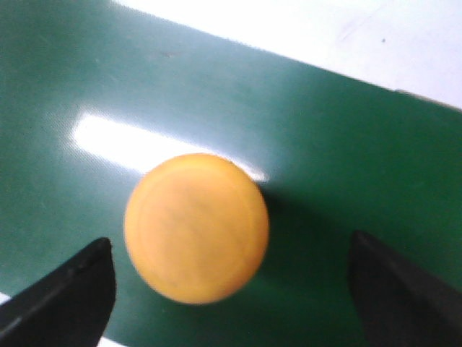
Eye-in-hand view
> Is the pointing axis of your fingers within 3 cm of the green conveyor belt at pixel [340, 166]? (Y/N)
N.
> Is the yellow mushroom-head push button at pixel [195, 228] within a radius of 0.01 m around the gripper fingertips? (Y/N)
N.
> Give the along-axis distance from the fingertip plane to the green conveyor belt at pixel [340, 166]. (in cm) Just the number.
5.1
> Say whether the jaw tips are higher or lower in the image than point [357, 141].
Lower.
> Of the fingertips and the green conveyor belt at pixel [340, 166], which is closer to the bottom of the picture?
The fingertips.
